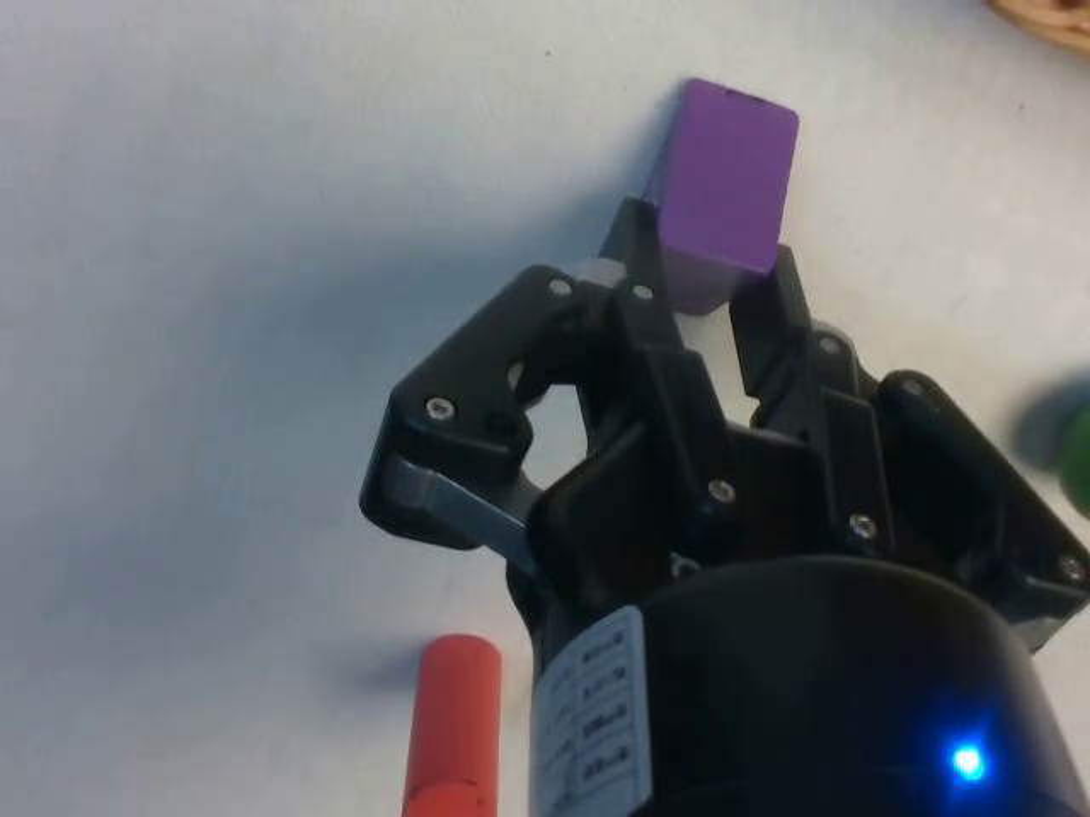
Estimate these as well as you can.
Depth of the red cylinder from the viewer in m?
0.311 m

